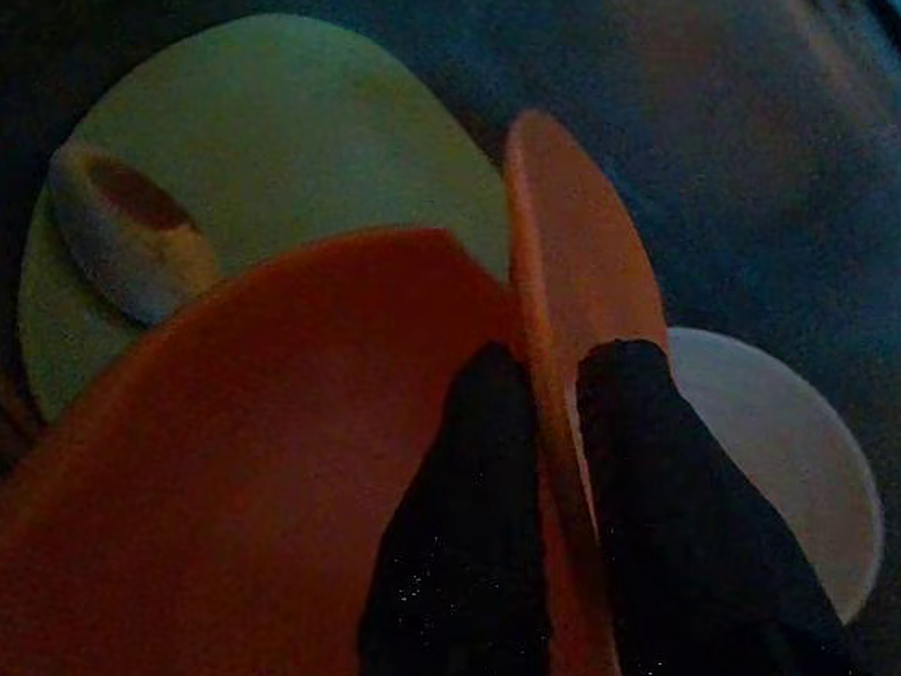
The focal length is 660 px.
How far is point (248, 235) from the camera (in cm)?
22.4
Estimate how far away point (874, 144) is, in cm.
28.9
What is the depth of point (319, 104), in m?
0.248
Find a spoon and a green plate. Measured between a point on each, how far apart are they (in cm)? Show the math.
Spoon: at (136, 245), depth: about 19.7 cm
Green plate: at (283, 128), depth: about 23.9 cm
Gap in the image plane: about 5.7 cm
Depth gap = 23.9 - 19.7 = 4.2 cm
Total distance = sqrt(gap in the image plane^2 + depth gap^2) = sqrt(5.7^2 + 4.2^2) = 7.1 cm
